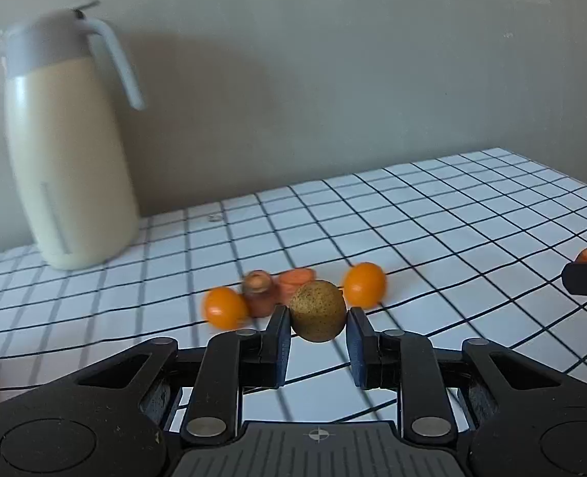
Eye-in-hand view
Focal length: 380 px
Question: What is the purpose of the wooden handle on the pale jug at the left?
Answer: The handle of the jug is not wooden in appearance; it is grey and looks smooth, like plastic.

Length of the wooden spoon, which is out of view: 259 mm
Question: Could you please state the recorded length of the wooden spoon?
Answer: The recorded length of the wooden spoon is 259 mm.

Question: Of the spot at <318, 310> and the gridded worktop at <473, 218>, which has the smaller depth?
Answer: the spot at <318, 310>

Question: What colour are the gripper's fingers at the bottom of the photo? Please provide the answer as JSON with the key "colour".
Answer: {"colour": "black"}

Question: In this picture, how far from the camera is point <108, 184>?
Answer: around 0.372 metres

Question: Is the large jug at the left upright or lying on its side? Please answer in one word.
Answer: Upright

